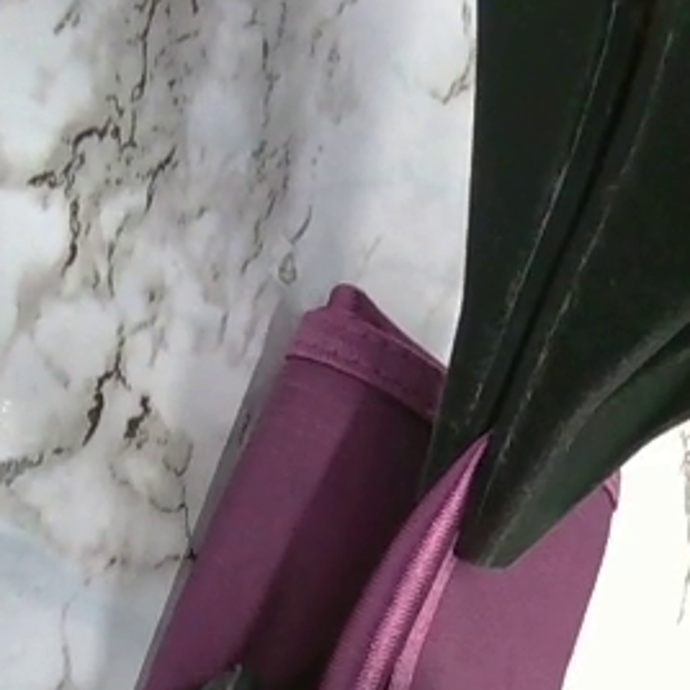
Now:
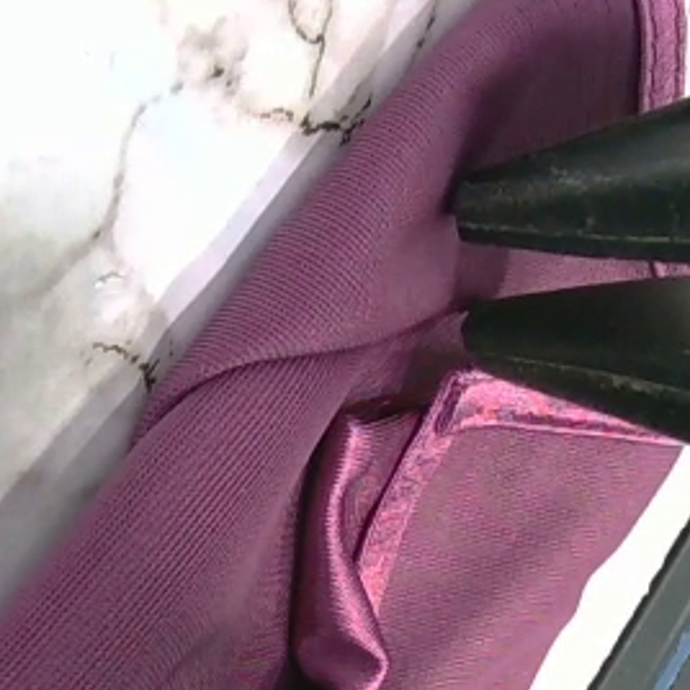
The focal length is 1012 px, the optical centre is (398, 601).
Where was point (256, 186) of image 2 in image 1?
[167, 608]
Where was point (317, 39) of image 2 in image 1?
[180, 506]
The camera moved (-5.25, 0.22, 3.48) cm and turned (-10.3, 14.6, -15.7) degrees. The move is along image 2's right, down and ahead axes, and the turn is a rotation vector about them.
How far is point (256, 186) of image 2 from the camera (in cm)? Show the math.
In image 1: (167, 608)
Lens distortion: small
Without the rotation = (167, 608) rotated by (10.3, -14.6, 15.7) degrees = (-99, 308)
Disparity in x = -99 - 256 = -355 px
Pixels from centre = -99 - 398 = -497 px
Depth = (focal length * move right - pixels from centre * move ahead) / disparity = (1012 * (-5.25) - (-497) * 3.48) / (-355) = (-5313 - (-1729.56)) / (-355) = -3583.44 / (-355) = 10.1 cm
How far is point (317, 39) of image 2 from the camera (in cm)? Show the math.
In image 1: (180, 506)
Lens distortion: small
Without the rotation = (180, 506) rotated by (10.3, -14.6, 15.7) degrees = (-58, 198)
Disparity in x = -58 - 317 = -375 px
Pixels from centre = -58 - 398 = -456 px
Depth = (focal length * move right - pixels from centre * move ahead) / disparity = (1012 * (-5.25) - (-456) * 3.48) / (-375) = (-5313 - (-1586.88)) / (-375) = -3726.12 / (-375) = 9.9 cm
